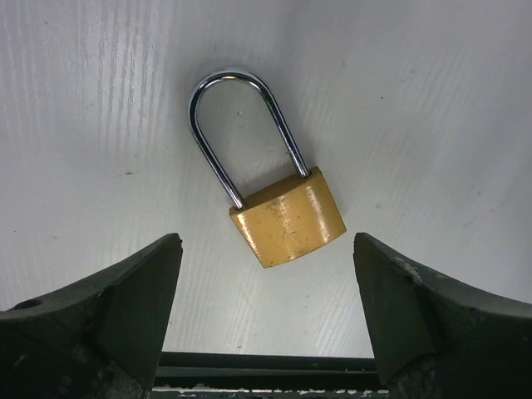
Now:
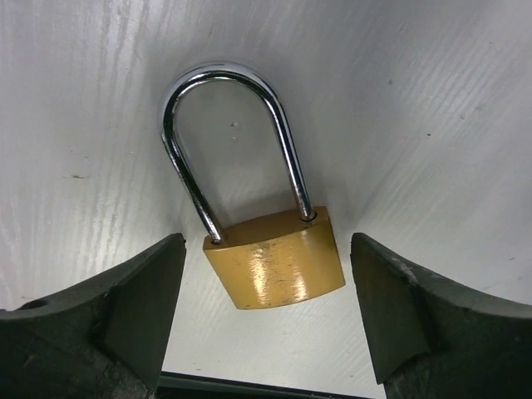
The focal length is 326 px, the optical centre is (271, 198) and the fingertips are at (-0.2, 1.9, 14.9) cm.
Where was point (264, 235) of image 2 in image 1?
[275, 194]
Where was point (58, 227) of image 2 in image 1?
[116, 219]
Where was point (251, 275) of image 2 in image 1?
[270, 231]
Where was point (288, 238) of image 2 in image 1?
[293, 192]
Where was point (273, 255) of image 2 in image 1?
[284, 210]
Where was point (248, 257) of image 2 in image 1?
[265, 214]
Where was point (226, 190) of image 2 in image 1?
[241, 166]
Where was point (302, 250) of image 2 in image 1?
[306, 201]
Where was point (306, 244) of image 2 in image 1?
[308, 196]
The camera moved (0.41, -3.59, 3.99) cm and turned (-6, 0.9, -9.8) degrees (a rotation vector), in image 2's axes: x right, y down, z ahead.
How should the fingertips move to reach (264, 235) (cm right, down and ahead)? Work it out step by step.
In image 1: (275, 194)
Lens distortion: small
Corrected for the turn = (275, 194) rotated by (6, -0.9, 9.8) degrees = (273, 160)
Disparity in y = 160 - 235 = -75 px
Pixels from centre = 160 - 198 = -38 px
Depth = (focal length * move down - pixels from centre * move ahead) / disparity = (326 * (-3.59) - (-38) * 3.99) / (-75) = (-1170.34 - (-151.62)) / (-75) = -1018.72 / (-75) = 13.6 cm
Right of the camera = (x - centre x) * depth / focal length = (264 - 271) * 13.6 / 326 = -0.3 cm
Down from the camera = (y - centre y) * depth / focal length = (235 - 198) * 13.6 / 326 = 1.5 cm
Offset = (right, down, depth) - fingertips = (-0.3, 1.5, 13.6) - (-0.2, 1.9, 14.9) = (-0.1, -0.4, -1.3) cm
If I closed now, would that point be between the fingertips? maybe
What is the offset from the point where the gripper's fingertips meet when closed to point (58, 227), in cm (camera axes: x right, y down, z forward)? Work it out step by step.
In image 1: (116, 219)
Lens distortion: small
Corrected for the turn = (116, 219) rotated by (6, -0.9, 9.8) degrees = (111, 158)
Disparity in y = 158 - 227 = -69 px
Pixels from centre = 158 - 198 = -40 px
Depth = (focal length * move down - pixels from centre * move ahead) / disparity = (326 * (-3.59) - (-40) * 3.99) / (-69) = (-1170.34 - (-159.6)) / (-69) = -1010.74 / (-69) = 14.6 cm
Right of the camera ~ -9.7 cm
Down from the camera ~ 1.3 cm
Offset = (right, down, depth) - fingertips = (-9.7, 1.3, 14.6) - (-0.2, 1.9, 14.9) = (-9.5, -0.6, -0.3) cm
If I closed now, would that point be between the fingertips? no
